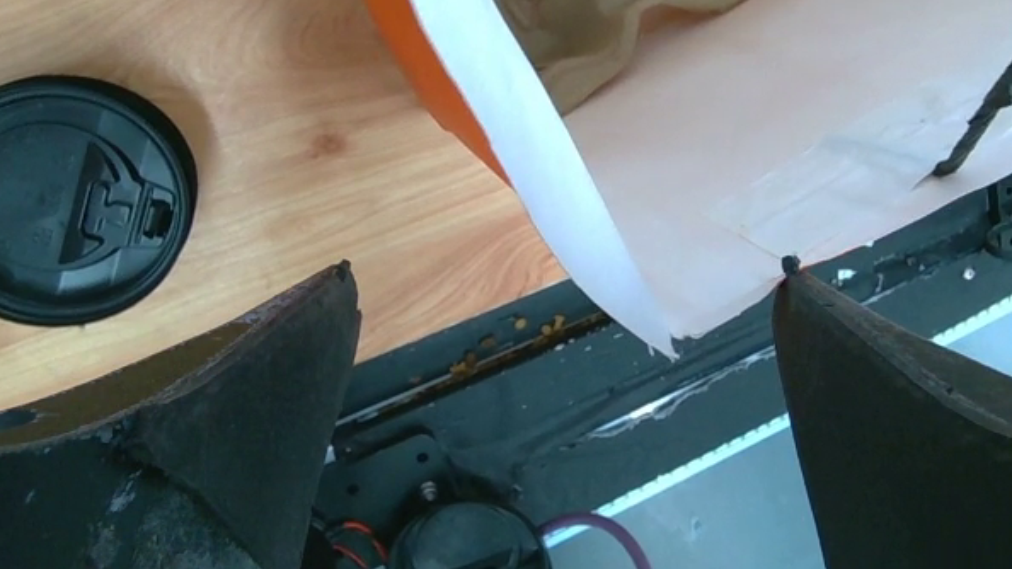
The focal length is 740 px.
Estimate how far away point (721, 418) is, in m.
0.480
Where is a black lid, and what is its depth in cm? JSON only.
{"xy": [55, 171], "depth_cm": 28.2}
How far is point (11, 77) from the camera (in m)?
0.308
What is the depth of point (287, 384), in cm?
10.9
